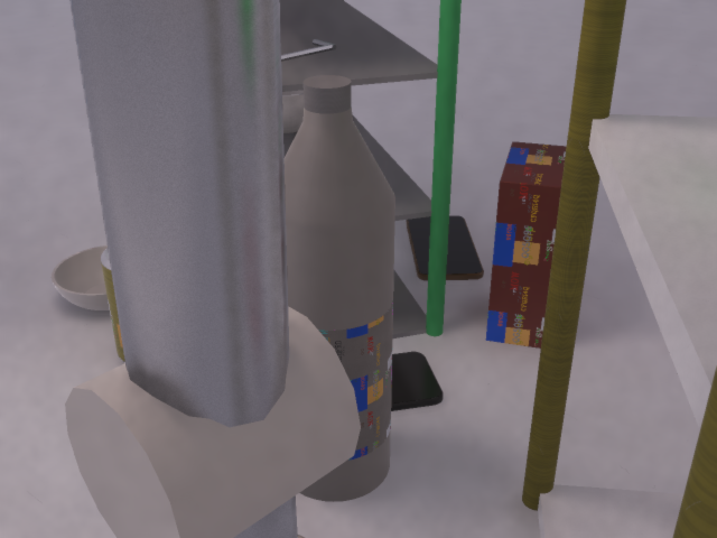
Operator: Compare the bottle at <344, 269> with pixel <410, 65>: which one is closer to the camera?
(A) pixel <410, 65>
(B) the bottle at <344, 269>
Robot: B
Operator: Which object, the hex key at <312, 50> or the phone at <458, 250>, has more distance to the camera?
(A) the phone
(B) the hex key
Robot: A
Operator: Between pixel <410, 65> and pixel <547, 123>, how far is it?
(A) 137.1 cm
(B) 73.3 cm
(C) 39.2 cm
Robot: B
Operator: From where this photo was taken, how far away is the box at <524, 242>?
(A) 181.4 cm
(B) 116.5 cm
(C) 74.8 cm
(D) 48.0 cm
Robot: C
Operator: Okay, how far behind pixel <268, 521> does pixel <553, 416> sit?
(A) 10.1 cm
(B) 14.2 cm
Robot: B
Operator: delta depth pixel <547, 123> vs pixel <342, 179>?
(A) 88.1 cm
(B) 156.3 cm
Robot: A
